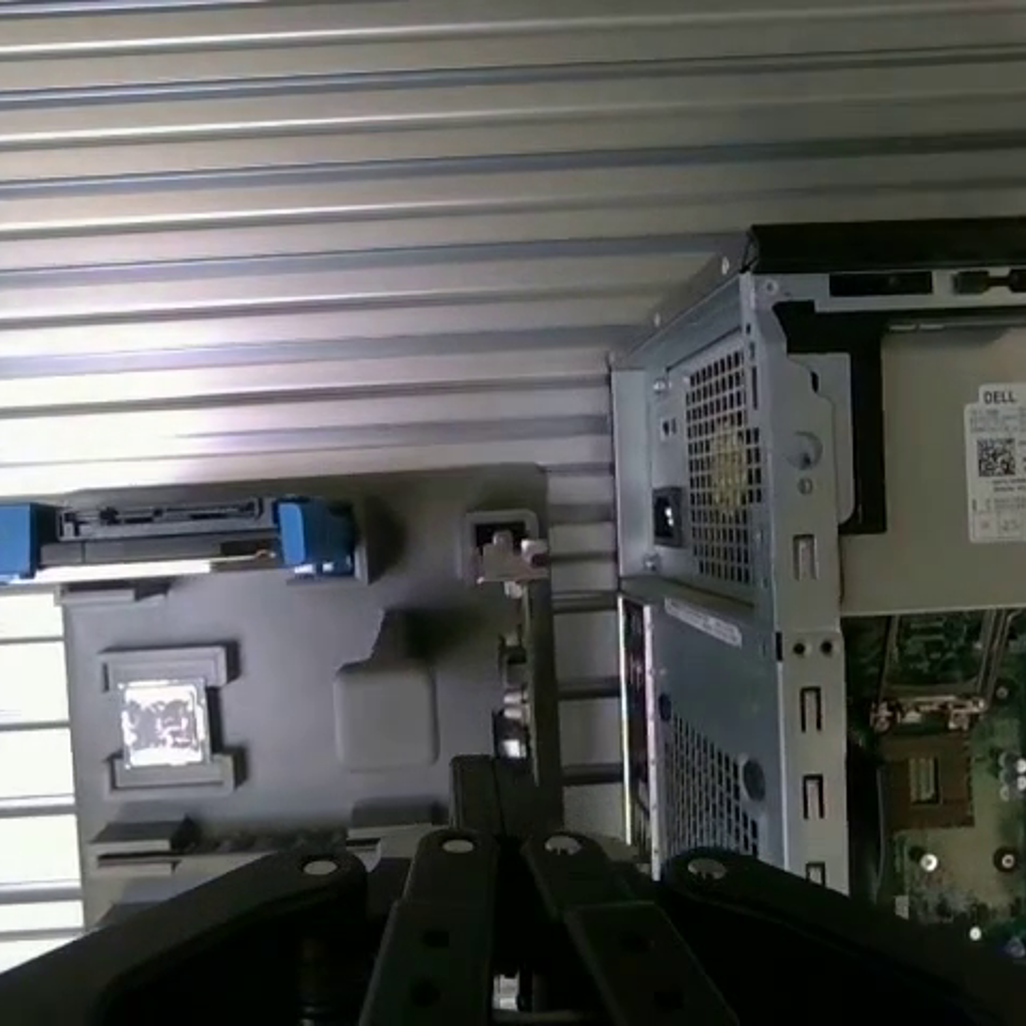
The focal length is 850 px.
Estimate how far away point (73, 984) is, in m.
0.08
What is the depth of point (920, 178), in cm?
37.8
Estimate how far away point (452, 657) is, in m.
0.37
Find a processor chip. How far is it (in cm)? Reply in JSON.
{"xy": [163, 714], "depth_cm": 35.9}
